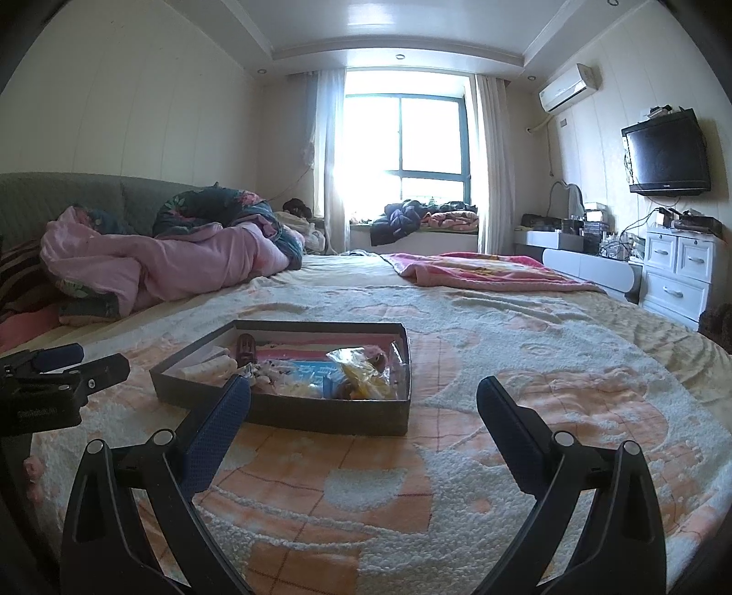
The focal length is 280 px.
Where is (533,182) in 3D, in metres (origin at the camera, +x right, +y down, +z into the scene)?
(1.927, -1.336, 2.540)

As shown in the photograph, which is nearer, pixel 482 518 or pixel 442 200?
pixel 482 518

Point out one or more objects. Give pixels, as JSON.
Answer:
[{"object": "black television", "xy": [666, 153]}, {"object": "bright window", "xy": [403, 137]}]

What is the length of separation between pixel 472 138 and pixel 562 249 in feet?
5.92

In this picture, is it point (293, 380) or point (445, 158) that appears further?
point (445, 158)

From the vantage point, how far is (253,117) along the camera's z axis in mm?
2510

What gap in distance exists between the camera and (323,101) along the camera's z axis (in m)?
2.45

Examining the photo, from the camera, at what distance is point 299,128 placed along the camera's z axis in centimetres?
266.2

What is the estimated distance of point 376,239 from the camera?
290.7 centimetres

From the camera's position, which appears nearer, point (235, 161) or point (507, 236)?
point (235, 161)

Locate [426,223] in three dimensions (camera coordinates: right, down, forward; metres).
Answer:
(0.679, -0.824, 2.871)

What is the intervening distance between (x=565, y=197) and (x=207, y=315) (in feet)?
10.20

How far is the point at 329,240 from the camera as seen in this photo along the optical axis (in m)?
2.73

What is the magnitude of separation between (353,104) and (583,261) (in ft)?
10.72

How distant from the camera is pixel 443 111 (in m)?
3.04

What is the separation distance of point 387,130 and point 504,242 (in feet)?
6.70

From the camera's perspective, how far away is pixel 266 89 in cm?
255.0

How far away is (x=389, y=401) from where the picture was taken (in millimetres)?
227
